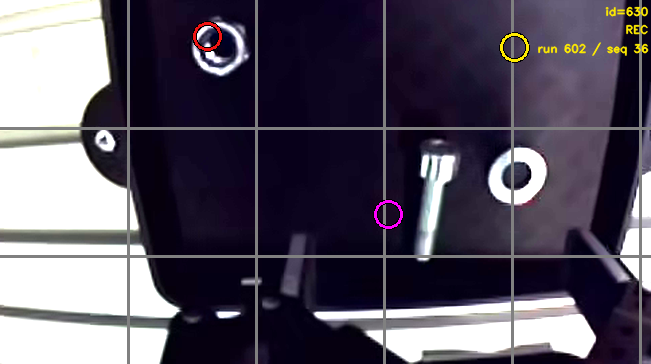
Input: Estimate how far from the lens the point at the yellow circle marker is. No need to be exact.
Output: Approx. 0.17 m.
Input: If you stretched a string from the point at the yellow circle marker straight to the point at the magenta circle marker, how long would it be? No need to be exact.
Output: Approx. 0.08 m.
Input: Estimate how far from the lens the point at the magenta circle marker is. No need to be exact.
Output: Approx. 0.20 m.
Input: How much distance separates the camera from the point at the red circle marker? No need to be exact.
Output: Approx. 0.17 m.
